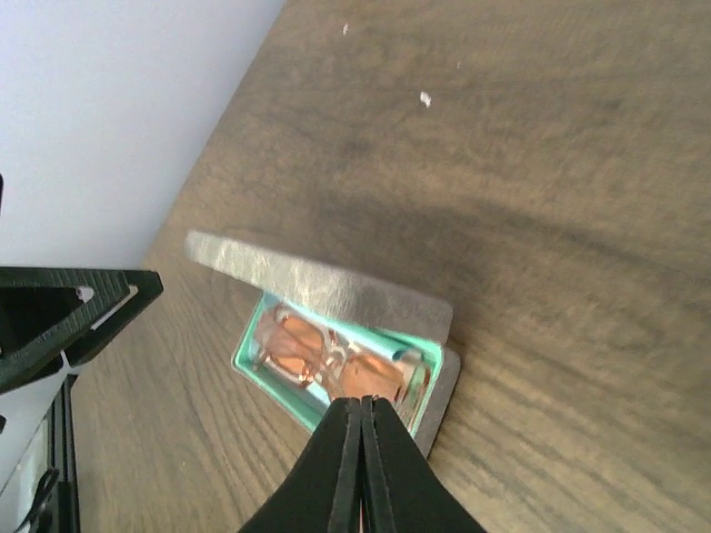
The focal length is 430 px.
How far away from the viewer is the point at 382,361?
0.214 meters

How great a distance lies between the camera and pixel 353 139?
12.94 inches

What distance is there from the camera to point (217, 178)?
50.4cm

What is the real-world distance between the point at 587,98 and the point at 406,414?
0.167 m

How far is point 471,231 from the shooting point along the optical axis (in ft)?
0.717

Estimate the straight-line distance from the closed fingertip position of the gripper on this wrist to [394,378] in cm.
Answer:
11.1

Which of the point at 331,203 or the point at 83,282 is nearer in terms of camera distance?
the point at 83,282

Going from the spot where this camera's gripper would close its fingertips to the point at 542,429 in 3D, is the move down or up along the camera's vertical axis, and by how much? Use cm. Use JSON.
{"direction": "down", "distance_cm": 2.6}

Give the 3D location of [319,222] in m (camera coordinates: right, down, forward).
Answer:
(-0.025, -0.032, 0.318)

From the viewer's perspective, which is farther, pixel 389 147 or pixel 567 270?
pixel 389 147

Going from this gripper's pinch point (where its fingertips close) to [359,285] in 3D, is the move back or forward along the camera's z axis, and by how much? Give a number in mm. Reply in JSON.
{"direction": "forward", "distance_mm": 51}

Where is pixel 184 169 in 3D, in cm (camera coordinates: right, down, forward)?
(-24.8, -14.3, 63.5)

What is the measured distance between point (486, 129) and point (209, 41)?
51.5 cm

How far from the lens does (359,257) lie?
272mm

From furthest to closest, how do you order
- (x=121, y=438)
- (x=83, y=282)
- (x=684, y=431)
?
(x=121, y=438)
(x=83, y=282)
(x=684, y=431)

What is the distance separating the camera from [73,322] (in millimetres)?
218

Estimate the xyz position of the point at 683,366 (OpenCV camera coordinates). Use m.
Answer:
(0.106, 0.032, 0.138)

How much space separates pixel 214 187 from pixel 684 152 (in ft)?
1.454

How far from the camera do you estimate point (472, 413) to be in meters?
0.182

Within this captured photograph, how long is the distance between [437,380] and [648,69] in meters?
0.162

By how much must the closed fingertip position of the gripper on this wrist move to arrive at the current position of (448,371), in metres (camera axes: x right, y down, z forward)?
(0.039, 0.011, 0.091)

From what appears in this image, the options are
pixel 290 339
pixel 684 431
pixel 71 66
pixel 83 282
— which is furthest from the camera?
pixel 71 66

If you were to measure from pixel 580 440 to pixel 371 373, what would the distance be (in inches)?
3.83

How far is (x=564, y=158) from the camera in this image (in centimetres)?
19.7

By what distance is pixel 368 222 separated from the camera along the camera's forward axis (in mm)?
278

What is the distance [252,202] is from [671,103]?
0.328 metres

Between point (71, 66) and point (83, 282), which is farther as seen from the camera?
point (71, 66)
